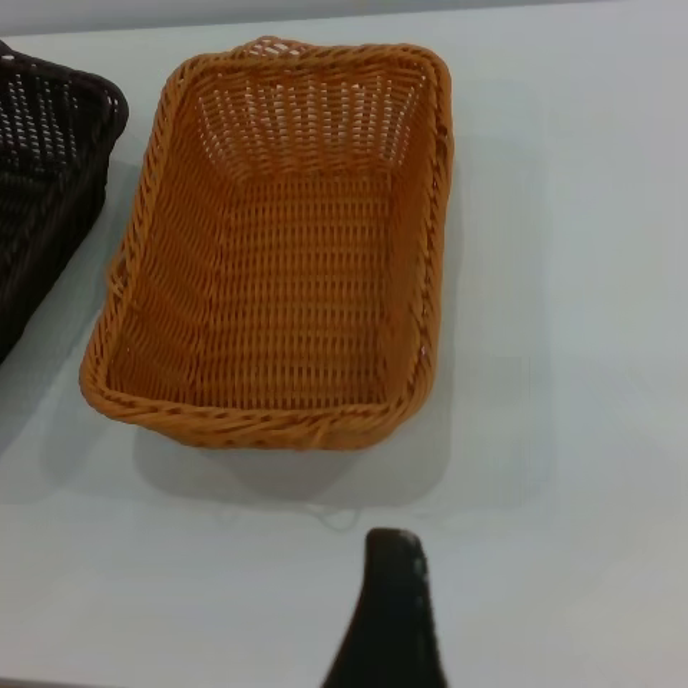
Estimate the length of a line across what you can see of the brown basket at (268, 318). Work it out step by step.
Actual size ≈ 19.1 cm
Edges: (126, 232), (442, 256)
Size in pixels = √((442 − 126)² + (256 − 232)²) = 317 px
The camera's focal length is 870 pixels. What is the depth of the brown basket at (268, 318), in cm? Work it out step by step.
Distance from the camera = focal length × actual size ÷ size in pixels = 870 × 19.1 ÷ 317 = 52.4 cm
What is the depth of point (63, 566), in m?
0.508
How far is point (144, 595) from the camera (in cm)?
49.2
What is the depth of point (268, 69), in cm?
58.6
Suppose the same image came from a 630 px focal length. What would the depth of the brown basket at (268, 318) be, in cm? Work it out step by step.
Distance from the camera = focal length × actual size ÷ size in pixels = 630 × 19.1 ÷ 317 = 38.0 cm
